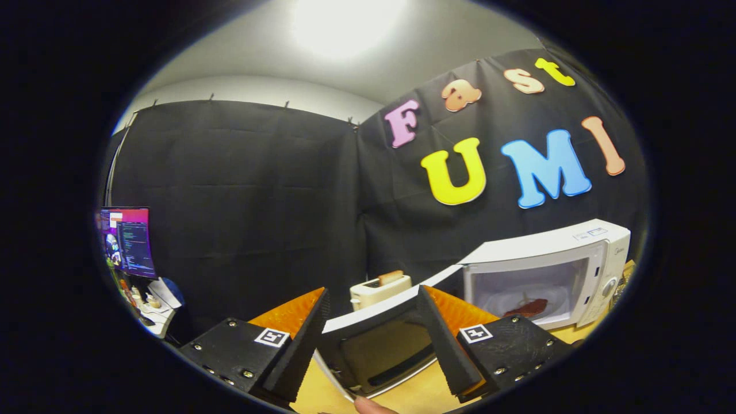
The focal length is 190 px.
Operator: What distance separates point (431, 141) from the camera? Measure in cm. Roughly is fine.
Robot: 88 centimetres
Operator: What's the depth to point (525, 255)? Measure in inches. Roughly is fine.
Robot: 10 inches
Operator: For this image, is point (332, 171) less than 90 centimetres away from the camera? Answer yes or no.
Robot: no
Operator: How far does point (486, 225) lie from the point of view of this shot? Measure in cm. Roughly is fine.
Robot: 65 centimetres
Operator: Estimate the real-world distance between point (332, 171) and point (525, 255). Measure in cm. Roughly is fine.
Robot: 109 centimetres
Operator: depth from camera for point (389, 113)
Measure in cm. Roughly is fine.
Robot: 112 centimetres
